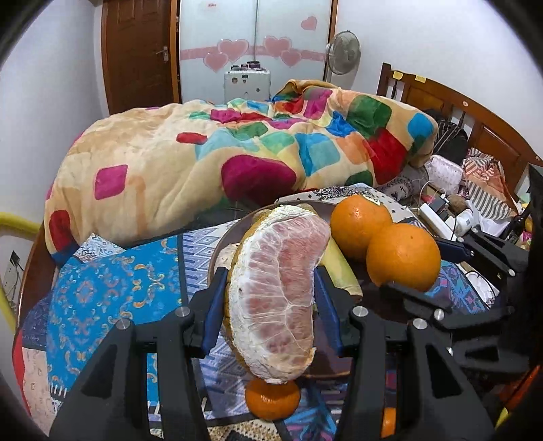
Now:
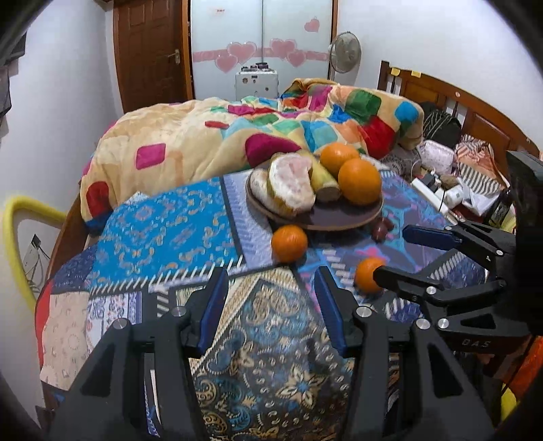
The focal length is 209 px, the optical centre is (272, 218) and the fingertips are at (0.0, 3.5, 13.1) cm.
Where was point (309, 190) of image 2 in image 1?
[308, 331]
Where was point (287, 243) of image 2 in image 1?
[266, 406]
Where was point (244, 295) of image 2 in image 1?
out of view
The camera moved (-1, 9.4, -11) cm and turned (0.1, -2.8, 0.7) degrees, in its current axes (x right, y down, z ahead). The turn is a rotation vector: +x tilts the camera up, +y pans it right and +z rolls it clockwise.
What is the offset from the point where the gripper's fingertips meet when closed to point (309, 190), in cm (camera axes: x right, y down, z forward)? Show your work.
In image 1: (308, 331)
Lens distortion: large, but it has little effect on this depth
Corrected for the turn = (308, 331) rotated by (-0.1, 2.8, -0.7) degrees = (320, 332)
Shift in y = 332 - 190 = 142 px
Pixels from centre = 332 - 218 = 114 px
Depth = (focal length * move down - pixels from centre * move ahead) / shift = (209 * 9.4 - 114 * (-11)) / 142 = (1964.6 - (-1254)) / 142 = 3218.6 / 142 = 22.7 cm
Right of the camera = (x - centre x) * depth / focal length = (309 - 272) * 22.7 / 209 = 4.0 cm
Down from the camera = (y - centre y) * depth / focal length = (190 - 218) * 22.7 / 209 = -3.0 cm
Offset = (right, down, depth) - fingertips = (4.0, -3.0, 22.7) - (0.0, 3.5, 13.1) = (4.0, -6.5, 9.6) cm
Is that point where the fingertips would close? no
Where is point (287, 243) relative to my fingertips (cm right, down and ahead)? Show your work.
In image 1: (266, 406)
Lens distortion: too large to triangulate
Depth by eye ~ 20.0 cm
Right of the camera = (x - centre x) * depth / focal length = (287 - 272) * 20.0 / 209 = 1.4 cm
Down from the camera = (y - centre y) * depth / focal length = (243 - 218) * 20.0 / 209 = 2.4 cm
Offset = (right, down, depth) - fingertips = (1.4, 2.4, 20.0) - (0.0, 3.5, 13.1) = (1.4, -1.1, 6.9) cm
Is that point where the fingertips would close? no
